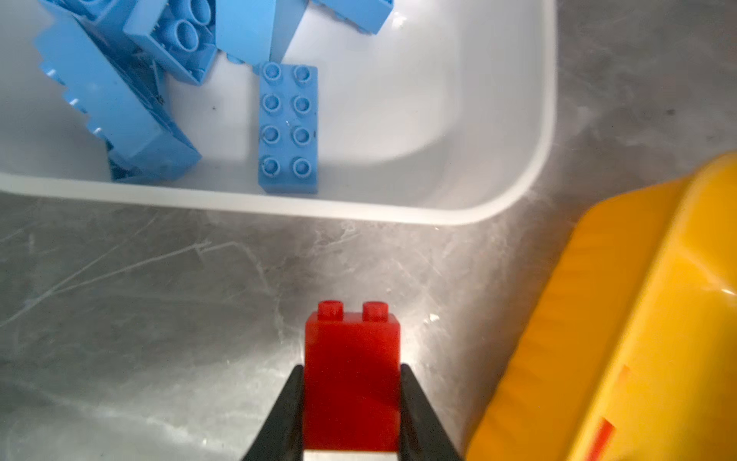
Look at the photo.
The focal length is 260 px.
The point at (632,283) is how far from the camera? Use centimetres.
About 11.5 cm from the camera.
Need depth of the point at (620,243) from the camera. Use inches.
Roughly 5.2 in.
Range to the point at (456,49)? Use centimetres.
17.4 cm, roughly.
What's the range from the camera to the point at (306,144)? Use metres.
It's roughly 0.138 m from the lens.
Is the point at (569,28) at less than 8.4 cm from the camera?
no
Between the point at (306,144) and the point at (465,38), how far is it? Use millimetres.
approx 125 mm
